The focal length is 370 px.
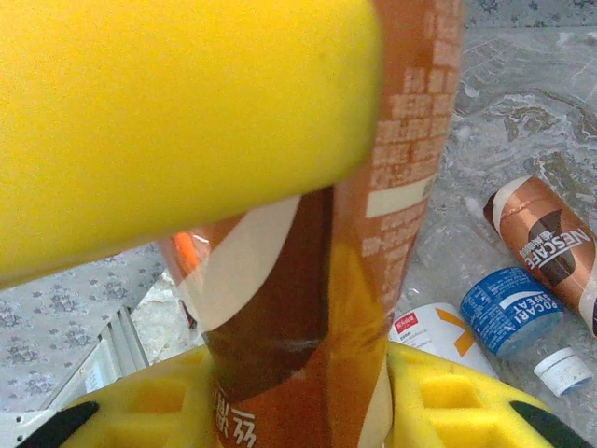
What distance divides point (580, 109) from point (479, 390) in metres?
0.44

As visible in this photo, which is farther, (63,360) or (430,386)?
(63,360)

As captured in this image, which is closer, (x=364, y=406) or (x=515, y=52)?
(x=364, y=406)

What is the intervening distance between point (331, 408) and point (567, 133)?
436mm

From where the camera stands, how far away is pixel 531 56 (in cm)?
45.2

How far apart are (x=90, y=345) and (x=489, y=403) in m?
0.82

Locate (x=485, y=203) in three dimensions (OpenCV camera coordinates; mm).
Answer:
(201, -23, 392)

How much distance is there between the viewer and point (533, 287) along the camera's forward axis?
10.96 inches

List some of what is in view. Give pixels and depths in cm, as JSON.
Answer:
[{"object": "brown Nescafe bottle", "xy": [546, 245], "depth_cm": 28.5}, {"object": "blue Pocari Sweat bottle", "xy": [508, 313], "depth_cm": 27.0}]

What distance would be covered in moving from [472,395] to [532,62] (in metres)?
0.51

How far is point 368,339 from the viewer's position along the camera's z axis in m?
0.06

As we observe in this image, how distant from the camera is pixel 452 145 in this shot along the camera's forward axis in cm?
45.5

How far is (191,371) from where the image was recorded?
7.5cm

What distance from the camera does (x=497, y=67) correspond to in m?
0.47

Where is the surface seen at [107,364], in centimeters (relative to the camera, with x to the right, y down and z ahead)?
(-34.9, 25.4, 65.6)

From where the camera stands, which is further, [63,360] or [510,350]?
[63,360]

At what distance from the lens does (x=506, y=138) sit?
1.367 feet

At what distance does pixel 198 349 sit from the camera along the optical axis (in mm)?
86
